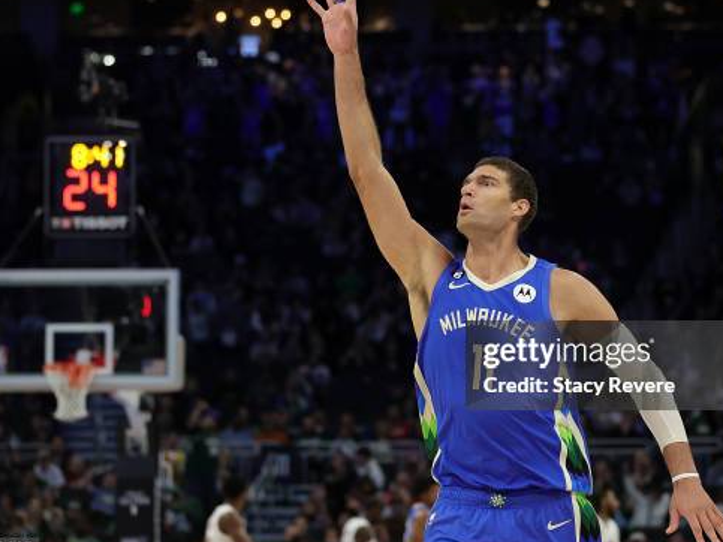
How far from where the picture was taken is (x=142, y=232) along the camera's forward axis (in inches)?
1165

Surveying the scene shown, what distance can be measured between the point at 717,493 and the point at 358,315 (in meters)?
9.12

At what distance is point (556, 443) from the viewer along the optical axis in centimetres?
645

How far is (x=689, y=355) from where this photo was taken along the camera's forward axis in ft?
31.6

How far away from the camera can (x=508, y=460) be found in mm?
6372

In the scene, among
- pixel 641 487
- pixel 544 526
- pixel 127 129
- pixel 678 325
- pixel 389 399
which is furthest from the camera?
pixel 389 399

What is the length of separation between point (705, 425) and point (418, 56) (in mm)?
13004

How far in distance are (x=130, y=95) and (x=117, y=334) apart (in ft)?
50.2

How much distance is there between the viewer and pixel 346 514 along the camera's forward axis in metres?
18.4

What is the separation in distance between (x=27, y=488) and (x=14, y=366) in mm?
2913

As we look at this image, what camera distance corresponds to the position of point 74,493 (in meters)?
19.7

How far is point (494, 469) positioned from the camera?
637cm

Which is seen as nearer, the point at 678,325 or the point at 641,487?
the point at 678,325

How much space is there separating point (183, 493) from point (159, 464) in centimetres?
217

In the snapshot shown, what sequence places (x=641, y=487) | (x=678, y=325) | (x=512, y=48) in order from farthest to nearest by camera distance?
(x=512, y=48) > (x=641, y=487) > (x=678, y=325)

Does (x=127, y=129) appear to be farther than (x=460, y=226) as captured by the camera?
Yes

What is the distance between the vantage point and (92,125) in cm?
1654

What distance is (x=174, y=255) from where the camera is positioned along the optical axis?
93.9 ft

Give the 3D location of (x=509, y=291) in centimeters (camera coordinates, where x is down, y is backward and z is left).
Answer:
(7, -657, -52)

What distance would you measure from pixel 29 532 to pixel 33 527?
50 centimetres

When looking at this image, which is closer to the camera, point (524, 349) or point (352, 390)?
point (524, 349)

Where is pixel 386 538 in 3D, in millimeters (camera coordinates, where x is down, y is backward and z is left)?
(2501, -17509, -238)

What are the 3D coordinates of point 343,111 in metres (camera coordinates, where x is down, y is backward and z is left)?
(-0.57, -6.71, 0.06)
